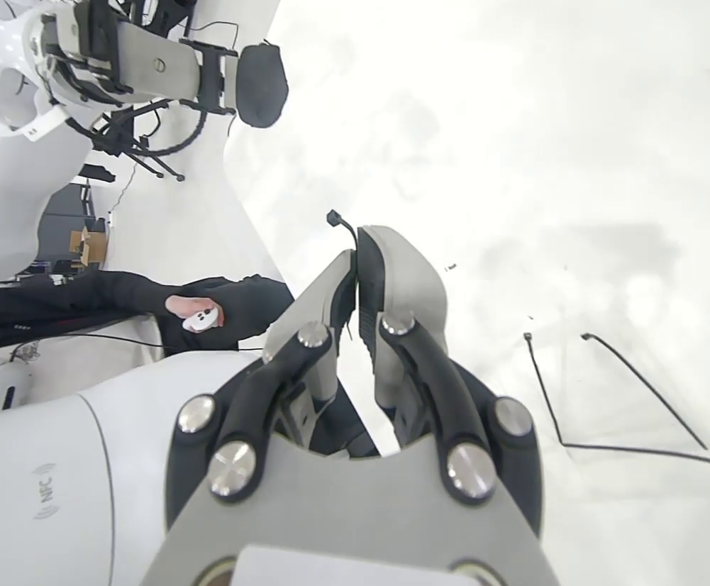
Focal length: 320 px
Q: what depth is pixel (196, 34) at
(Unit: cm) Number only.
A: 200.2
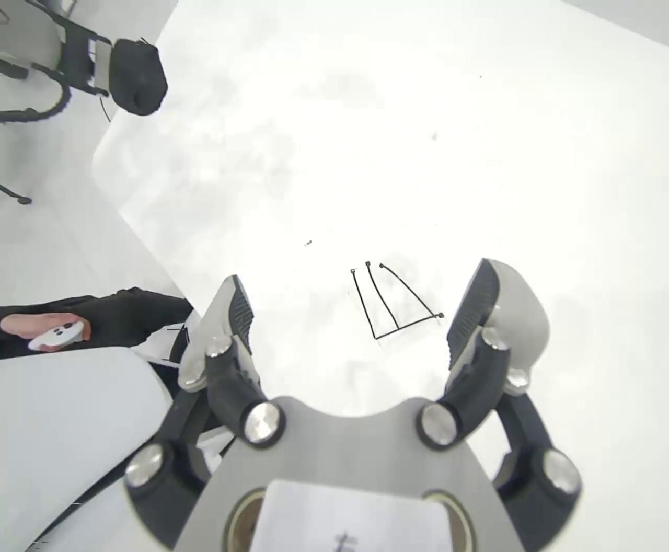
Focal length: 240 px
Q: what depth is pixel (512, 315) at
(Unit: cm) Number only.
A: 7.8
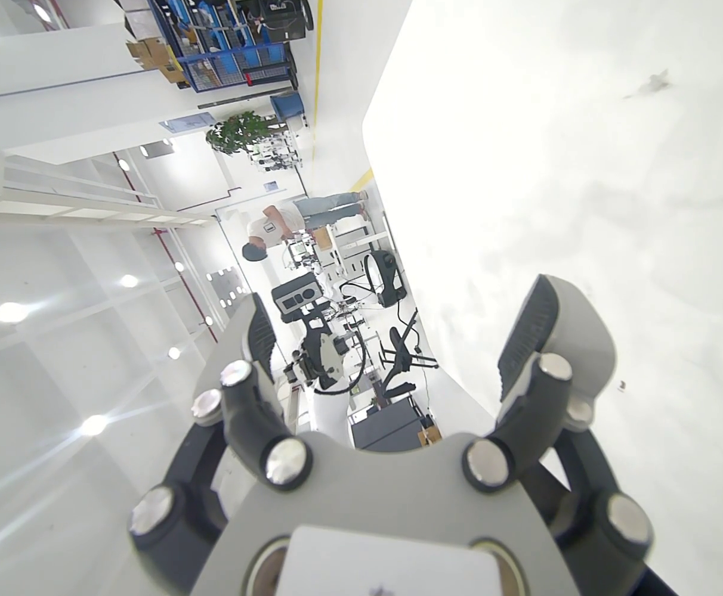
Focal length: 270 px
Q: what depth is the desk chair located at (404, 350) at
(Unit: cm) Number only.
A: 281.3
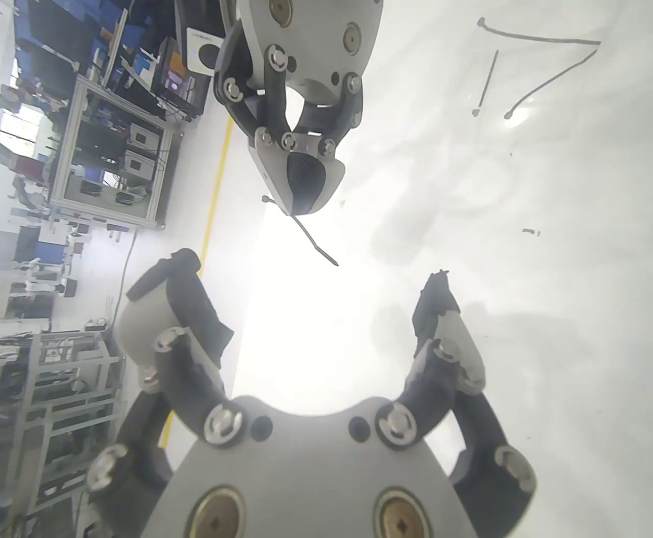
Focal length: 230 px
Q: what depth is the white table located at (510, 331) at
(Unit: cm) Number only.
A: 20.1
